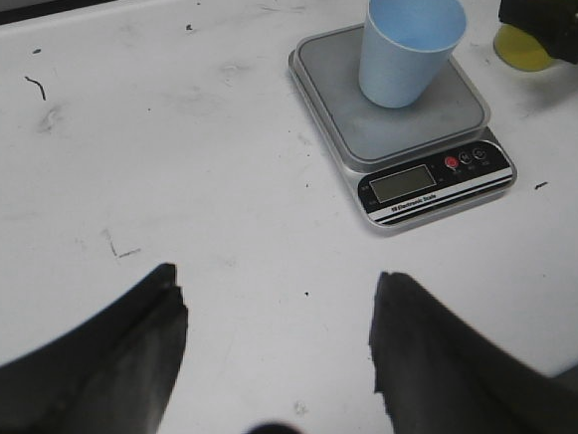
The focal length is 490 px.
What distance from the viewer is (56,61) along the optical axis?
46.5 centimetres

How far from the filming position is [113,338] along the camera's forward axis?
0.083 meters

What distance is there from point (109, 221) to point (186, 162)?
81mm

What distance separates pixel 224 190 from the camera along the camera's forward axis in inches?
16.48

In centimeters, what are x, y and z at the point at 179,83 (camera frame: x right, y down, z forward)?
(-10.5, -12.9, 46.5)

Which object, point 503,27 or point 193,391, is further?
point 503,27

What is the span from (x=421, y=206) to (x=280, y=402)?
18.8 centimetres

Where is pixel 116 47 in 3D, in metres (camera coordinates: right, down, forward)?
(-0.170, -0.168, 0.478)

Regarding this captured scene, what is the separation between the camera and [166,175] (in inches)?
16.56

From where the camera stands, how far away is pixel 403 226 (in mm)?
416

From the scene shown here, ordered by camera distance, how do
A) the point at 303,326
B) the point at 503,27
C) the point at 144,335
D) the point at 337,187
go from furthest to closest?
the point at 503,27 > the point at 337,187 > the point at 303,326 > the point at 144,335

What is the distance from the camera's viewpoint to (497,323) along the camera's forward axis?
387 mm

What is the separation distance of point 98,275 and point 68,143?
12.8 cm

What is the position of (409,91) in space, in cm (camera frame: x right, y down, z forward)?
(9.9, -10.3, 39.5)

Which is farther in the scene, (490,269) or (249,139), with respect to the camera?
(249,139)

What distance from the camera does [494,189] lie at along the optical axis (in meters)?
0.418

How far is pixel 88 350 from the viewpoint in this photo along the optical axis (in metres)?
0.079

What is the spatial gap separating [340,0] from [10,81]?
345 mm

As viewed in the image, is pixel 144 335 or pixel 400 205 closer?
pixel 144 335

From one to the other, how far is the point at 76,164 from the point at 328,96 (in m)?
0.226

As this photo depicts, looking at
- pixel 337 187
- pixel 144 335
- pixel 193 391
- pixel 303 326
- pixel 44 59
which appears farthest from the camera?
pixel 44 59

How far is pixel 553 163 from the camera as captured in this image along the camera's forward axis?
1.497 ft

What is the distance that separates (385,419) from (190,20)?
0.413 metres
